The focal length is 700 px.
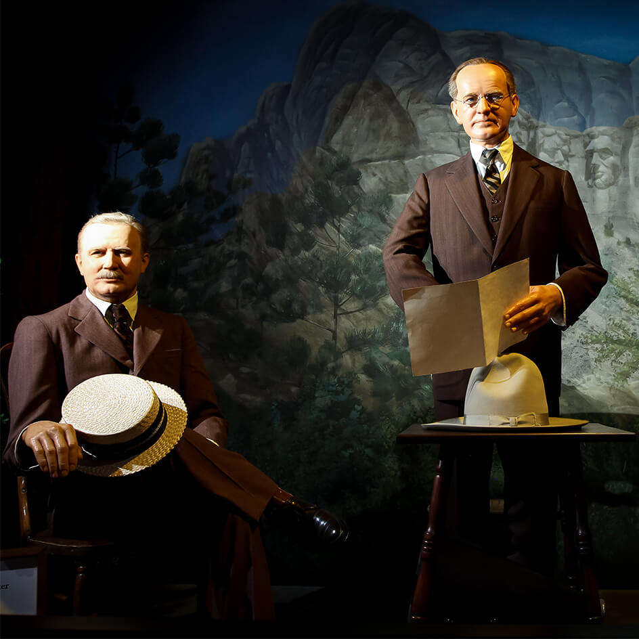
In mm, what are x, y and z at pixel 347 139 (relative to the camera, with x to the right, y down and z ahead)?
(156, -999, 3889)

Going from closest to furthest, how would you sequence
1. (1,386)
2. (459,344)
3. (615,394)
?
(459,344) → (1,386) → (615,394)

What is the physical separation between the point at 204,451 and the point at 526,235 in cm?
132

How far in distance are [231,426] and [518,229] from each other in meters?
2.03

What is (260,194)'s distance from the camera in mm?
3896

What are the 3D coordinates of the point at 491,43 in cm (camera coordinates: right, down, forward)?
(92, -148, 376)

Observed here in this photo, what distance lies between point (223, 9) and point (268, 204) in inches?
46.0

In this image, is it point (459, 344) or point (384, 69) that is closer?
point (459, 344)

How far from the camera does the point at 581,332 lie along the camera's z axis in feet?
11.9

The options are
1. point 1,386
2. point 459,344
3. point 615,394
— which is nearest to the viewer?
point 459,344

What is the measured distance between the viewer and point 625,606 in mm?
3273

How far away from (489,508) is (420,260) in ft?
3.06

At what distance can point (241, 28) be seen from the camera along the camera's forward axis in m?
3.98

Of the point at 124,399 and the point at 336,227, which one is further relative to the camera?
the point at 336,227

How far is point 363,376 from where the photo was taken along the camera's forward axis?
378 cm

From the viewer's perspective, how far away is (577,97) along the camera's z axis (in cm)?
367

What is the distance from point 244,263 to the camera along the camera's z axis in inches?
153

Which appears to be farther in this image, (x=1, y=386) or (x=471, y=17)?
(x=471, y=17)

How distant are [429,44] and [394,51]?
0.63ft

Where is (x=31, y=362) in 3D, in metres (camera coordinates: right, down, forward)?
(-0.99, 0.15, 2.42)

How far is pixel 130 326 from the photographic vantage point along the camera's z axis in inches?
104

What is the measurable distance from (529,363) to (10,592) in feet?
5.94

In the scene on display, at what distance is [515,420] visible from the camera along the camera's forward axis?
7.00 feet
